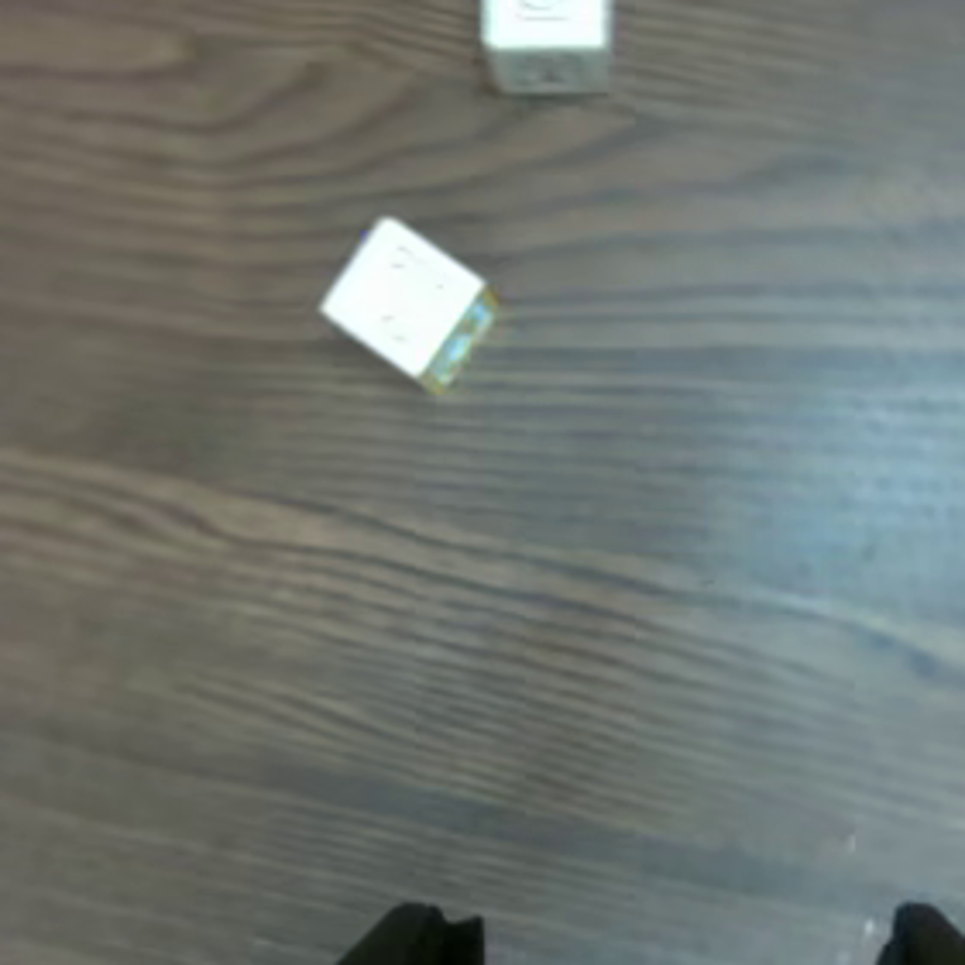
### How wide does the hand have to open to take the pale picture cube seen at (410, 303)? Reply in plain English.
It's about 0.036 meters across.

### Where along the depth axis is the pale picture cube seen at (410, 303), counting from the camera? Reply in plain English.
Looks like 0.275 meters.

